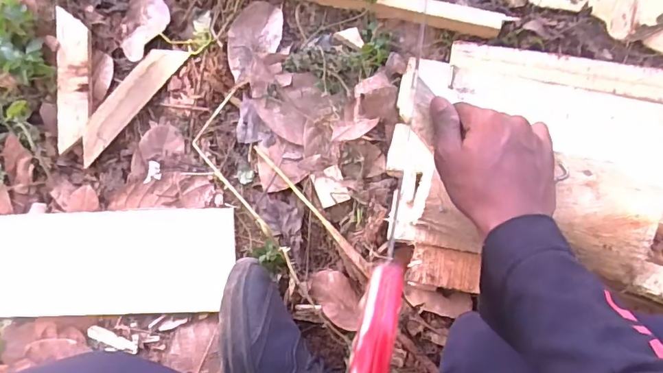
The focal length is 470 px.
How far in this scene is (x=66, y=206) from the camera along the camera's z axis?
0.529m

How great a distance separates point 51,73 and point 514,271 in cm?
52.1

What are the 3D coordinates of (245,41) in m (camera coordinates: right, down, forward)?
(-0.095, -0.160, 0.520)

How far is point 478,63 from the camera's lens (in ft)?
1.616

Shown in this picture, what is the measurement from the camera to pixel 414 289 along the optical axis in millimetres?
492

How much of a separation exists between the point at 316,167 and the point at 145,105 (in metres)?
0.212

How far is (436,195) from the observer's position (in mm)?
396

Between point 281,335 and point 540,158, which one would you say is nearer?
point 540,158

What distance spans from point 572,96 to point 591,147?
5.4cm

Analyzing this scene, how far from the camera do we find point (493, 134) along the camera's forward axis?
0.341 metres

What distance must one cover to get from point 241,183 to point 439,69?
0.244 metres

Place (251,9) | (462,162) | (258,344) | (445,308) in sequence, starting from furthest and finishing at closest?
1. (251,9)
2. (445,308)
3. (258,344)
4. (462,162)

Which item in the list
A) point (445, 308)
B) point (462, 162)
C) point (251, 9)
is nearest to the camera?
point (462, 162)

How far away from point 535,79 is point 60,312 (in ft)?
1.858

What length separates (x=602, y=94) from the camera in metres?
0.470

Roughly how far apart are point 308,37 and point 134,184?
25.5 centimetres

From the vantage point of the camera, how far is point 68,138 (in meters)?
0.528

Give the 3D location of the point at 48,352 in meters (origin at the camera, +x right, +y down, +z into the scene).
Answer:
(-0.303, 0.178, 0.505)

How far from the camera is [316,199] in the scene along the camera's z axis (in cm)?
50.2

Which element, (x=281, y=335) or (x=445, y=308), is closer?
(x=281, y=335)

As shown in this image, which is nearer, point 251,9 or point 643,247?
point 643,247

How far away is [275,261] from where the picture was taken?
0.501m

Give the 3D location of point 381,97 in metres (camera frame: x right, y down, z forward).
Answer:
(0.051, -0.091, 0.480)
